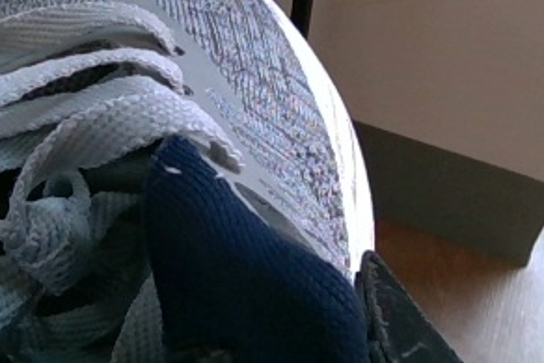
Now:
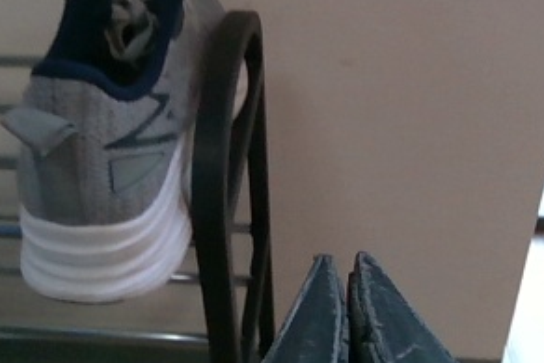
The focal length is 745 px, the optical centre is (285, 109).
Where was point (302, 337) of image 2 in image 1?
on the gripper
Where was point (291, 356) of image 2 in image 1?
on the gripper
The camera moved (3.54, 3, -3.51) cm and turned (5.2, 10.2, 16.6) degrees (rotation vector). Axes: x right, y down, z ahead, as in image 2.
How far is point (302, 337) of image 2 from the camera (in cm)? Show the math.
In image 1: it moves with the camera, so can't triangulate
Depth ≈ 8.0 cm
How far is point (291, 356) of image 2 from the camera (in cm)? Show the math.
In image 1: it moves with the camera, so can't triangulate
Depth ≈ 7.7 cm
